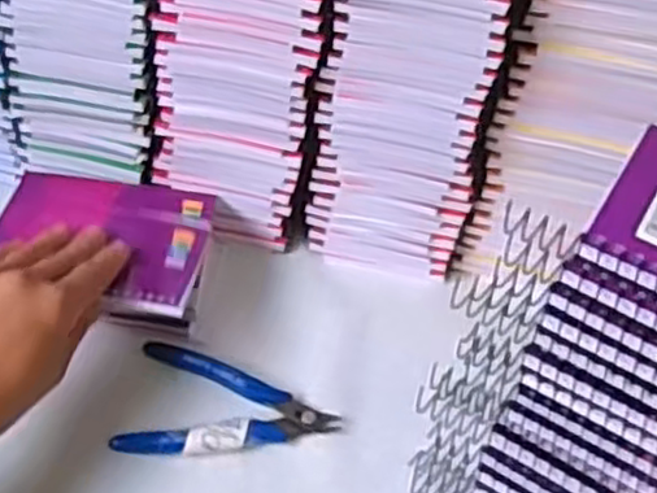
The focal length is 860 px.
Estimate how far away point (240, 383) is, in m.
0.478
